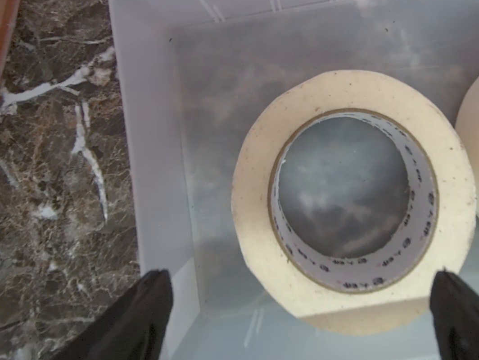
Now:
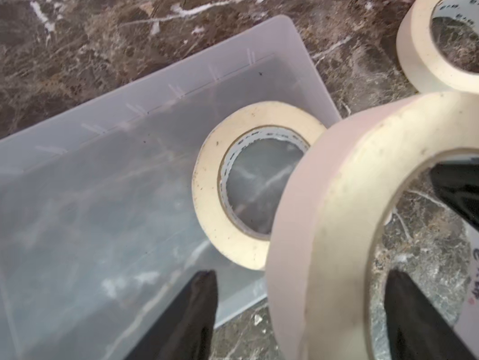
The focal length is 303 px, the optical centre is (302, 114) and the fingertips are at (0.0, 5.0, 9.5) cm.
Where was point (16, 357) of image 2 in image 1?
[193, 244]
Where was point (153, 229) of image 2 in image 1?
[374, 153]
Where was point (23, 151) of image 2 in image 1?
out of view
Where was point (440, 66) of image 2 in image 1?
out of view
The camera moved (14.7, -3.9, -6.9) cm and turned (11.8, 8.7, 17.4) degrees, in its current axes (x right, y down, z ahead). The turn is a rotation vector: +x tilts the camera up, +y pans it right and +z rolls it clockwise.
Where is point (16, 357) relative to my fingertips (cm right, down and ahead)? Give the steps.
In image 1: (193, 244)
Lens distortion: small
With the camera's turn undone = (193, 244) rotated by (-11.8, -8.7, -17.4) degrees = (184, 379)
Disparity in x = 184 - 16 = 168 px
Pixels from centre = 184 - 302 = -118 px
Depth = (focal length * move right - pixels from centre * move ahead) / disparity = (303 * 14.7 - (-118) * (-6.9)) / 168 = (4454.1 - 814.2) / 168 = 3639.9 / 168 = 21.7 cm
Right of the camera: about -20.5 cm
Down from the camera: about 16.4 cm
From the fingertips = (right, down, depth) - fingertips = (-20.5, 16.4, 21.7) - (0.0, 5.0, 9.5) = (-20.5, 11.4, 12.2) cm
If I closed now, would that point be between the fingertips? no
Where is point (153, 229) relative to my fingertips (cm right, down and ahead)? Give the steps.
In image 1: (374, 153)
Lens distortion: small
With the camera's turn undone = (374, 153) rotated by (-11.8, -8.7, -17.4) degrees = (347, 199)
Disparity in x = 347 - 153 = 194 px
Pixels from centre = 347 - 302 = 45 px
Depth = (focal length * move right - pixels from centre * move ahead) / disparity = (303 * 14.7 - 45 * (-6.9)) / 194 = (4454.1 - (-310.5)) / 194 = 4764.6 / 194 = 24.6 cm
Right of the camera: about -12.0 cm
Down from the camera: about 8.6 cm
From the fingertips = (right, down, depth) - fingertips = (-12.0, 8.6, 24.6) - (0.0, 5.0, 9.5) = (-12.0, 3.6, 15.1) cm
If I closed now, would that point be between the fingertips? no
